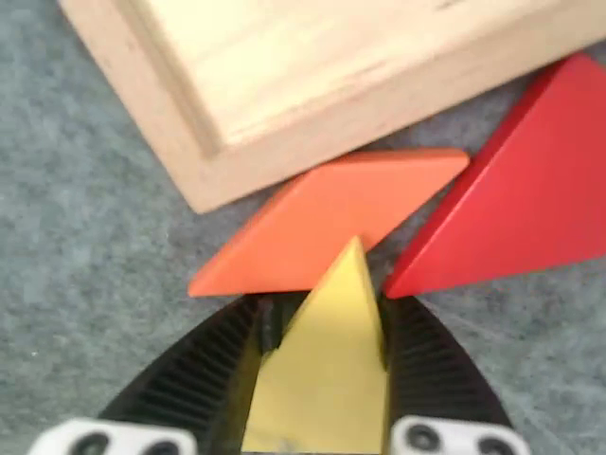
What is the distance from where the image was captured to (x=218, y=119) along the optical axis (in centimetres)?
9.3

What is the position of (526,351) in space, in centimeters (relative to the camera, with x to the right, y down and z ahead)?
(6.4, 3.7, 12.9)

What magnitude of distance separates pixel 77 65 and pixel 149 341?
0.255 ft

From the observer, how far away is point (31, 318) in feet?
0.409

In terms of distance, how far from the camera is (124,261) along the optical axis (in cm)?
11.6

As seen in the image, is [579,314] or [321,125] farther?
[579,314]

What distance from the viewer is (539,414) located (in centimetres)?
14.1

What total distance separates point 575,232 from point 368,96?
0.197ft

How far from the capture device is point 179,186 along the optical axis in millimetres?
93

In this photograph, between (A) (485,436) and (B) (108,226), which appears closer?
(A) (485,436)

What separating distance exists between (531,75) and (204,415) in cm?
9.8

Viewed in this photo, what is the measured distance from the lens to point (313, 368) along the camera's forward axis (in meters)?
0.113

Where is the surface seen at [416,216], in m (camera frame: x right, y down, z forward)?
(0.027, -0.003, 0.110)

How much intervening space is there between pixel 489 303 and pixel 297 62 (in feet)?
0.273

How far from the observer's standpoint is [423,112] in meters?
0.087

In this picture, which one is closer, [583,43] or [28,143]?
[583,43]

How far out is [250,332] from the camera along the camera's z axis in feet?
0.339
